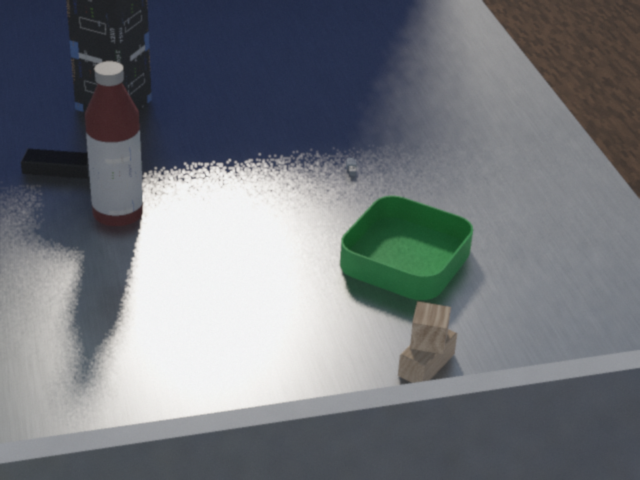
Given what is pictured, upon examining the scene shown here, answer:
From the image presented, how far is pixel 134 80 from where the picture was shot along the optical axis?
162.3 cm

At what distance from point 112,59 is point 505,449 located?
78.2 cm

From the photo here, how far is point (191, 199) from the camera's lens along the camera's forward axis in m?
1.499

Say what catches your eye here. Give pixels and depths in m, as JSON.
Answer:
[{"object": "bottle", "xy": [114, 149], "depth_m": 1.390}, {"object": "tray", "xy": [406, 247], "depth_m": 1.434}]

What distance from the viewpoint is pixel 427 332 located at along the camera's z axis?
1.238 metres

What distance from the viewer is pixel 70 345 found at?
128.2cm

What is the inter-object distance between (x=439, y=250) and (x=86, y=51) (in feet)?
1.694

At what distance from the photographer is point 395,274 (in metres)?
1.357

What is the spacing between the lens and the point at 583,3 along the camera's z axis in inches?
133.77

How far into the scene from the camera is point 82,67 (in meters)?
1.608

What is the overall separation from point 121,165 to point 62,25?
517 mm

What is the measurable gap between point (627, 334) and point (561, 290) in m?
0.092

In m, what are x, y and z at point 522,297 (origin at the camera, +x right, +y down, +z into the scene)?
(0.218, 0.062, 1.374)

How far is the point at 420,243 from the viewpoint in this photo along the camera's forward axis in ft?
4.727

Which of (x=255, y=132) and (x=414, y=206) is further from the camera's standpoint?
(x=255, y=132)

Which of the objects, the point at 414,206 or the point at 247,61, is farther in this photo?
the point at 247,61

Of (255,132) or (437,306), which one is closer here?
(437,306)

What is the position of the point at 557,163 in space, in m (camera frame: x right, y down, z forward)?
(0.296, -0.095, 1.594)
